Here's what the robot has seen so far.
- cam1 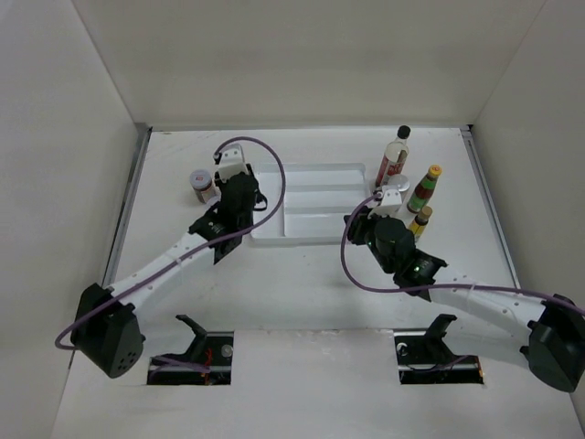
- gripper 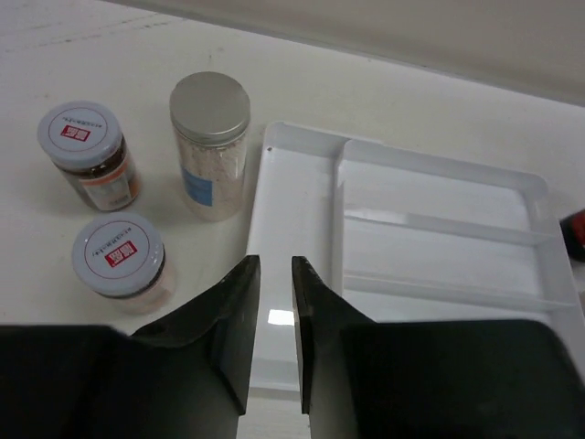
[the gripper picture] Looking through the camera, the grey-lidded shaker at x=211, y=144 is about 257 mm away.
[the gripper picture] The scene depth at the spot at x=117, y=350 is 43 mm.
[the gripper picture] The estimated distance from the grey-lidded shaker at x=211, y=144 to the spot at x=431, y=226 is 279 mm.
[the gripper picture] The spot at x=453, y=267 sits 403 mm from the camera.
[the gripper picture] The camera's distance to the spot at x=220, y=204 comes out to 347 mm.
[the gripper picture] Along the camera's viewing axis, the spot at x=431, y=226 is 413 mm out.
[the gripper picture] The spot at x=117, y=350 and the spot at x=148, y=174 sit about 375 mm from each other.
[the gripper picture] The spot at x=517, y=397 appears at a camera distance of 29 mm.
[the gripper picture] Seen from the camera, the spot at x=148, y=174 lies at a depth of 388 mm.
